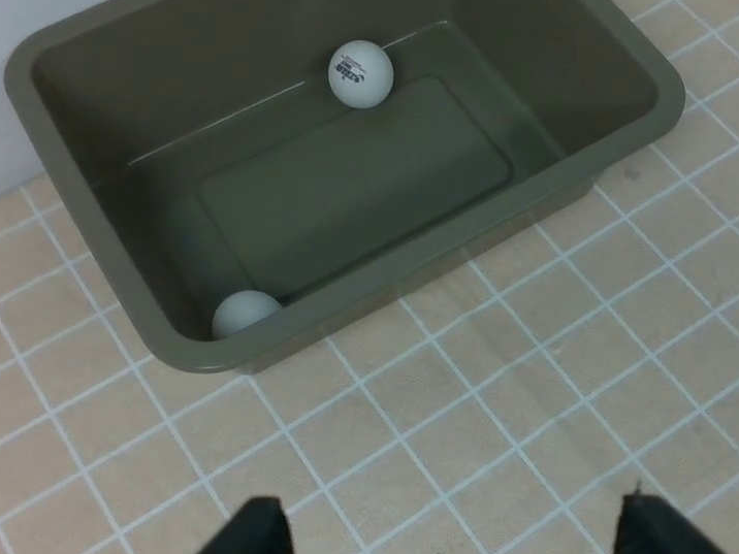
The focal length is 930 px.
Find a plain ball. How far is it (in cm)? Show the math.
Pixel: (359, 63)
Endpoints: (360, 40), (360, 108)
Size in pixels = 108 − 40 = 68 px
Physical size ≈ 4.0 cm
Depth = focal length × physical size / size in pixels = 930 × 4.0 / 68 = 54.7 cm
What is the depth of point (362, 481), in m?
0.484
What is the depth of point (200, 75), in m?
0.554
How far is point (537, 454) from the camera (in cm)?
49.7
